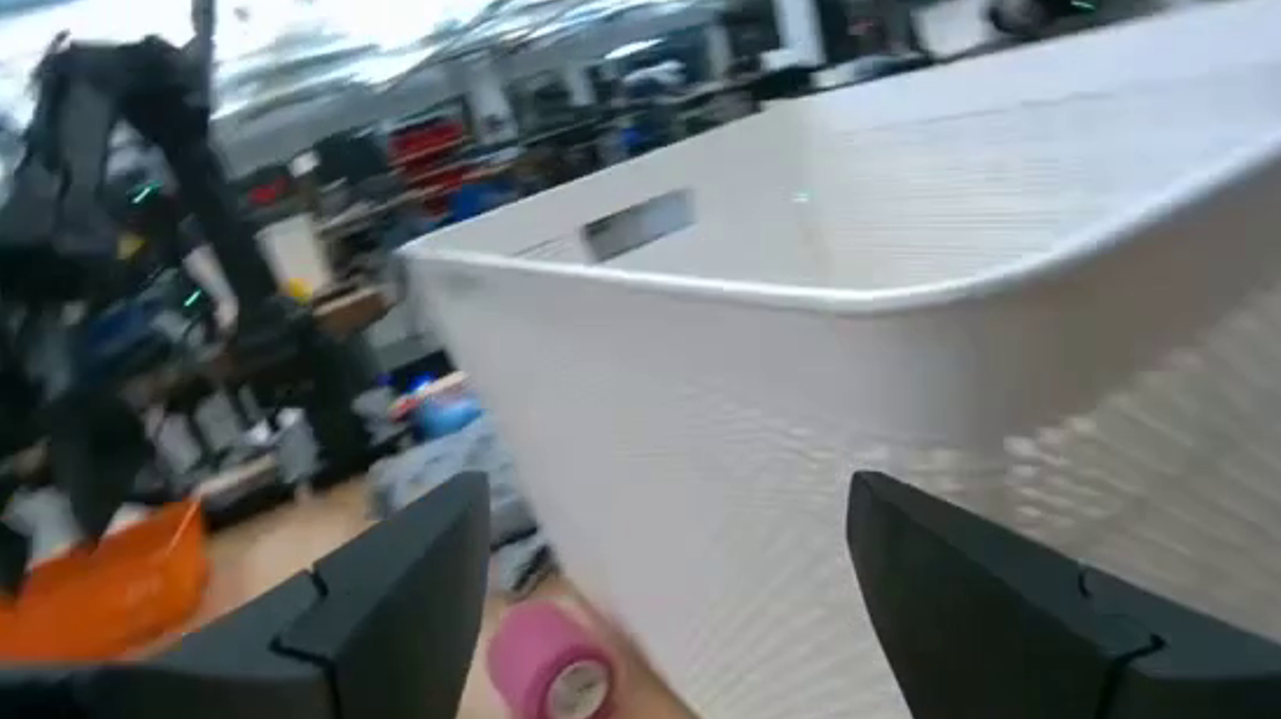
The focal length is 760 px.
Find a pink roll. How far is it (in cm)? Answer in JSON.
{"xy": [551, 671], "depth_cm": 33.0}
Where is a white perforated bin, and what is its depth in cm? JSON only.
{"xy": [997, 295], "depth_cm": 10.0}
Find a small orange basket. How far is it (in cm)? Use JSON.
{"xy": [110, 594], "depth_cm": 54.8}
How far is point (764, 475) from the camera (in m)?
0.162
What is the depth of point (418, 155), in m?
4.513
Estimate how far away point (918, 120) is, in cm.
44.0
